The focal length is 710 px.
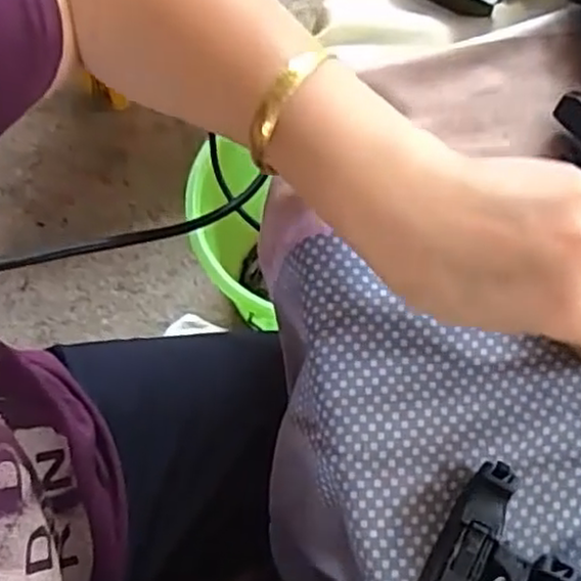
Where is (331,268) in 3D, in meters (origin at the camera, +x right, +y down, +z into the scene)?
(0.018, -0.009, 0.322)

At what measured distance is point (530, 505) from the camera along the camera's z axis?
0.922 feet

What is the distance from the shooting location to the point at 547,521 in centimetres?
27.9

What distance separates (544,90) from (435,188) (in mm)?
130

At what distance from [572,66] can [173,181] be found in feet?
3.21

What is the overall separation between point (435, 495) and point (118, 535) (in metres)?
0.28

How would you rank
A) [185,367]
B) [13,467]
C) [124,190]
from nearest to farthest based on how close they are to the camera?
[13,467], [185,367], [124,190]

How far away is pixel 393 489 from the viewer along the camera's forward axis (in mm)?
283

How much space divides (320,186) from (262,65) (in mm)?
55

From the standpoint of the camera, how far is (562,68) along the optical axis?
0.36 m

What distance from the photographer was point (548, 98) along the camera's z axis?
35.0cm

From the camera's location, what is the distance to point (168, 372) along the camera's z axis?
0.58 meters

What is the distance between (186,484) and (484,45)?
1.183 ft

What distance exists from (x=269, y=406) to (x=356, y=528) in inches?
11.07

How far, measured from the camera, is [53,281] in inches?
47.45

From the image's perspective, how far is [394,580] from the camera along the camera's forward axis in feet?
0.89

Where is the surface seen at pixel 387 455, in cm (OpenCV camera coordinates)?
(4.0, 6.9, 28.9)

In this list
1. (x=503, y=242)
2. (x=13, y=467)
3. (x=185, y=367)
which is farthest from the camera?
(x=185, y=367)

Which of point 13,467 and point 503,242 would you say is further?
point 13,467

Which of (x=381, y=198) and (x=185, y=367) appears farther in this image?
(x=185, y=367)

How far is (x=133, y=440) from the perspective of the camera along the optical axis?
54.8 cm

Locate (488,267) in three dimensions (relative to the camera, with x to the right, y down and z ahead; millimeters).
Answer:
(68, -7, 250)

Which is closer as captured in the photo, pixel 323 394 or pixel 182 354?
pixel 323 394
